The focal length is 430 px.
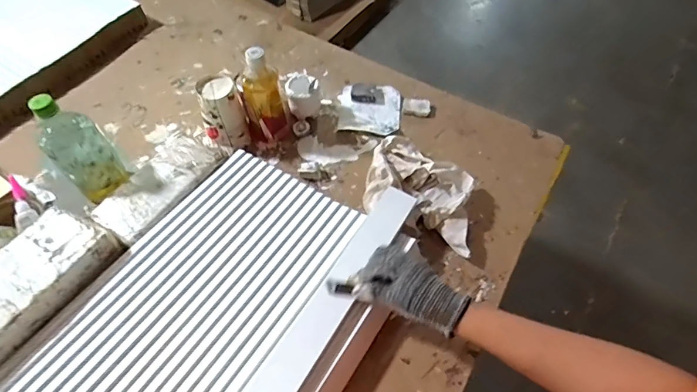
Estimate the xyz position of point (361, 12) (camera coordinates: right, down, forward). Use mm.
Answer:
(79, -1102, 2565)

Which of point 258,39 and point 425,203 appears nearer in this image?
point 425,203

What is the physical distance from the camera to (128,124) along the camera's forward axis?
0.860 m

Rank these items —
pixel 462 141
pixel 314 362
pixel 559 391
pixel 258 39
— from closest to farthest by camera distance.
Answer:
pixel 559 391, pixel 314 362, pixel 462 141, pixel 258 39

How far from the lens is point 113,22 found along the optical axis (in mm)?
968

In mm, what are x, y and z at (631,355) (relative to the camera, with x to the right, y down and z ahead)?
(272, 153, 411)

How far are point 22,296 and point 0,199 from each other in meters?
0.229

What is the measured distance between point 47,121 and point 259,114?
308mm

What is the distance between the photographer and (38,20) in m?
0.954

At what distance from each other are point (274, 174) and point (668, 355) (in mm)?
1443

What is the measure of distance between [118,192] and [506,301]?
1.448 meters

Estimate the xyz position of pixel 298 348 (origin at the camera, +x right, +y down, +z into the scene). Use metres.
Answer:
(-0.063, 0.195, 0.547)

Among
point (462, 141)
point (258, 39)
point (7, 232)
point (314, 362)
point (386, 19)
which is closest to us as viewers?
point (314, 362)

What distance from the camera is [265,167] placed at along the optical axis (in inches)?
28.76

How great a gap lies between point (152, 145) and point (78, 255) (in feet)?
1.027

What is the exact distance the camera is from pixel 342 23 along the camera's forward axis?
2.506 meters

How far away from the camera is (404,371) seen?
581 mm

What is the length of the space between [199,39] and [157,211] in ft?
1.742

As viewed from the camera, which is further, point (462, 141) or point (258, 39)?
point (258, 39)

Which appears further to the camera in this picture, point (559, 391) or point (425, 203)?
point (425, 203)

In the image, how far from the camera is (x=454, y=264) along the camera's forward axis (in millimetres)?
679

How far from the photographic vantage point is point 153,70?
94.9cm

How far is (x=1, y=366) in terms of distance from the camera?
515 mm
